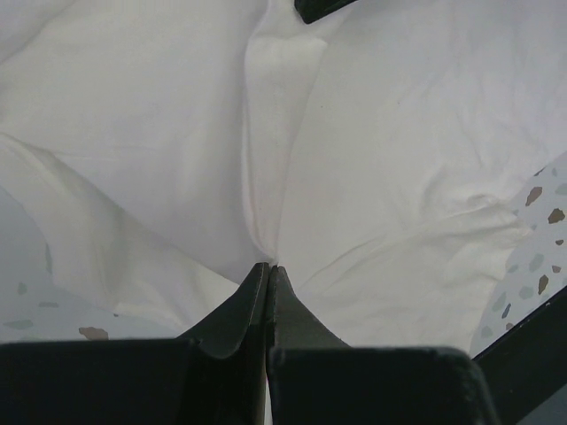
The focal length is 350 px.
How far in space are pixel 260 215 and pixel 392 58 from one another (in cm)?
14.2

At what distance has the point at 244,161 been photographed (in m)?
0.210

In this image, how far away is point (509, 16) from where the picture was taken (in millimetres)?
254

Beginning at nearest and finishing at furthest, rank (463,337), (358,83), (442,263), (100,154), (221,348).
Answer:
(221,348)
(100,154)
(358,83)
(442,263)
(463,337)

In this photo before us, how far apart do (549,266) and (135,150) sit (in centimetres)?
37.9

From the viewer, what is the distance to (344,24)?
22.3 cm

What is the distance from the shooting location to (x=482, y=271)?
31.0 centimetres

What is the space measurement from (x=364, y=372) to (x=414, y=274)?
0.278 metres

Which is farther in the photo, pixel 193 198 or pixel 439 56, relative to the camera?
pixel 439 56

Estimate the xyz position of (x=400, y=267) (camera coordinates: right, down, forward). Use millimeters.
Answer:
(92, 43, 285)

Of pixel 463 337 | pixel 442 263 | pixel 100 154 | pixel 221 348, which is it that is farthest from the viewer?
pixel 463 337

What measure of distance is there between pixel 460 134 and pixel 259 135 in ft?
0.538

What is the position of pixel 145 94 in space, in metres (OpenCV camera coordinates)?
(-0.084, -0.071, 0.202)

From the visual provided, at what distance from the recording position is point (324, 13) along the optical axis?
0.178m

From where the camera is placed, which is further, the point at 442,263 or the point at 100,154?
the point at 442,263

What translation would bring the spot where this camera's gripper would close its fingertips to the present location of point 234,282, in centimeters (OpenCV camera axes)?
(-3.1, 2.4, 10.1)

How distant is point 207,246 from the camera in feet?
0.749

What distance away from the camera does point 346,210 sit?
25.8cm

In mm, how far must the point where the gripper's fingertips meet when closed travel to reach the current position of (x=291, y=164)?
107

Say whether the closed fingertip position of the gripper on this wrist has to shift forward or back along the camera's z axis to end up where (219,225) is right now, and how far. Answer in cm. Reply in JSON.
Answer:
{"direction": "forward", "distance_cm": 7.5}

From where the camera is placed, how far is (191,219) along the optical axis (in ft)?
0.725

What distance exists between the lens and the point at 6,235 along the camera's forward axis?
203 mm

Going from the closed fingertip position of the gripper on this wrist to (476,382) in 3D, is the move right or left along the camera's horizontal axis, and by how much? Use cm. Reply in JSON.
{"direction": "right", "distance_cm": 2.6}

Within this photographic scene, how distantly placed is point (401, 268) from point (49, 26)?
28.4cm

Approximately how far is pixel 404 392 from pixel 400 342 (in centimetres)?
30.3

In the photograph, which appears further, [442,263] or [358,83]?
[442,263]

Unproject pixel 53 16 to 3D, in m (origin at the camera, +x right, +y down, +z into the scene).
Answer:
(-0.126, -0.106, 0.183)
